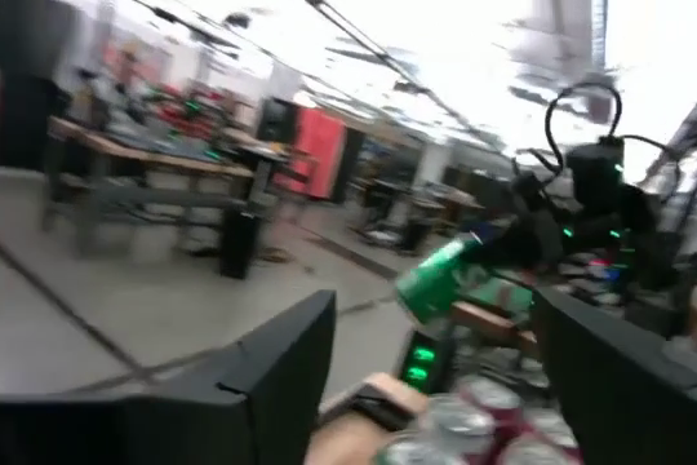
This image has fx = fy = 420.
- Which way should the end effector shift to line up with the can seen at (456, 425), left or right?
- Right.
- From the gripper's perspective, how far above or below its aim is the can seen at (456, 425)?
- Down 19.7 centimeters.
- How far should I advance the hand so its fingertips are level with the can seen at (456, 425)?
- 16.1 centimeters.
